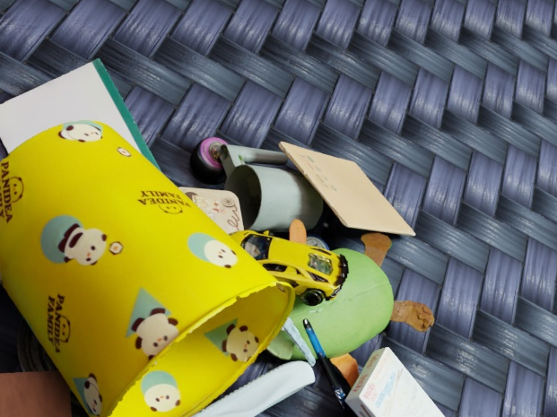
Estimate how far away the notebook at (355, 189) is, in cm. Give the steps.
Edge pixels: (280, 142), (414, 235)
Physical size ≈ 21.8 cm
Apparent size = √((414 − 280)² + (235 − 142)²) = 163 px
Focal length ≈ 820 px
Depth = focal length × physical size / apparent size = 820 × 21.8 / 163 = 109.7 cm
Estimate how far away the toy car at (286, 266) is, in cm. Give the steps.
Edge pixels: (232, 238), (348, 270)
Physical size ≈ 13.5 cm
Apparent size = √((348 − 232)² + (270 − 238)²) = 120 px
Depth = focal length × physical size / apparent size = 820 × 13.5 / 120 = 92.2 cm
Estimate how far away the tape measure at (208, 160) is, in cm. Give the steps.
Edge pixels: (208, 137), (208, 184)
Physical size ≈ 6.1 cm
Apparent size = 184 − 137 = 47 px
Depth = focal length × physical size / apparent size = 820 × 6.1 / 47 = 106.4 cm
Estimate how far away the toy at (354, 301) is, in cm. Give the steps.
Edge pixels: (269, 353), (384, 272)
Physical size ≈ 17.2 cm
Apparent size = √((384 − 269)² + (353 − 272)²) = 141 px
Depth = focal length × physical size / apparent size = 820 × 17.2 / 141 = 100.0 cm
